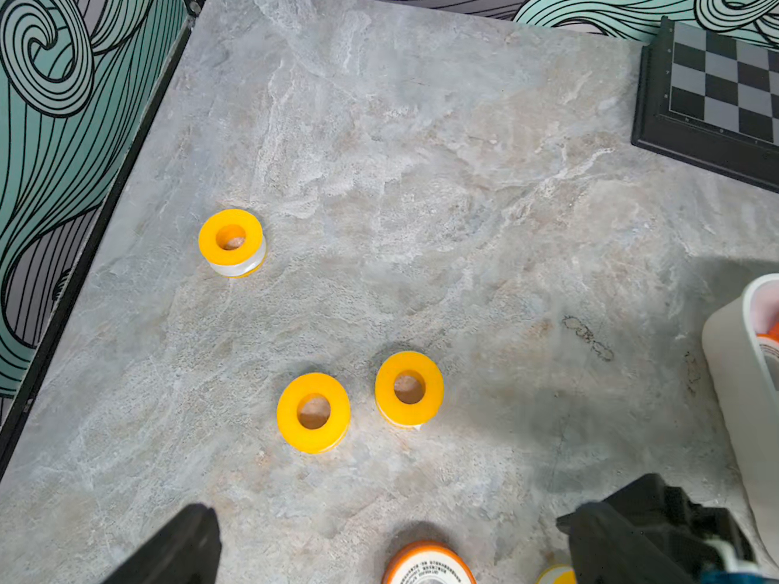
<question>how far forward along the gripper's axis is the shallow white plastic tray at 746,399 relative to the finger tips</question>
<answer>~20.0 cm</answer>
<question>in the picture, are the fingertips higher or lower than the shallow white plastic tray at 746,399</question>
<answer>lower</answer>
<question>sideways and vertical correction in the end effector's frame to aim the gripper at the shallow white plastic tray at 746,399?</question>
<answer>30.4 cm right, 14.0 cm down</answer>
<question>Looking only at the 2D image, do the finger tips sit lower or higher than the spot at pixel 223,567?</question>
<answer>higher</answer>
